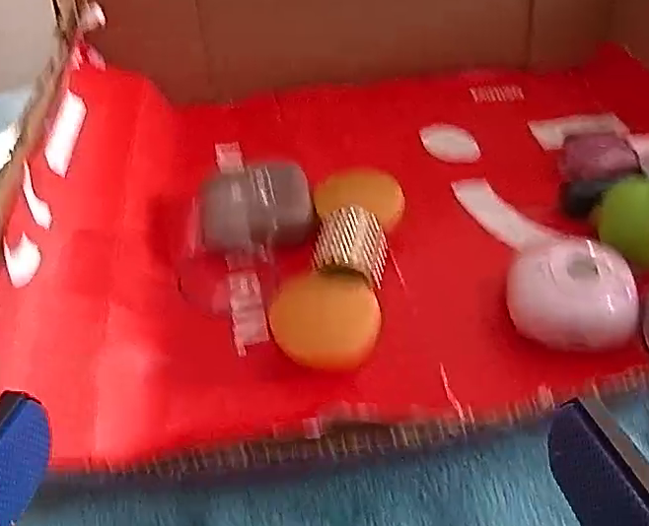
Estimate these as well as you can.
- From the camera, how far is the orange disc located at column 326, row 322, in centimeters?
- Roughly 20.6 cm.
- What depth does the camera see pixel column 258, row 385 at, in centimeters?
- 20.8 cm from the camera.
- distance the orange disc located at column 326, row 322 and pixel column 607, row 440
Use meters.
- approx 0.124 m
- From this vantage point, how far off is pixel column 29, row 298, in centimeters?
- Roughly 19.7 cm from the viewpoint.
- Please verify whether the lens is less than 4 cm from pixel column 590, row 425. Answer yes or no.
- no
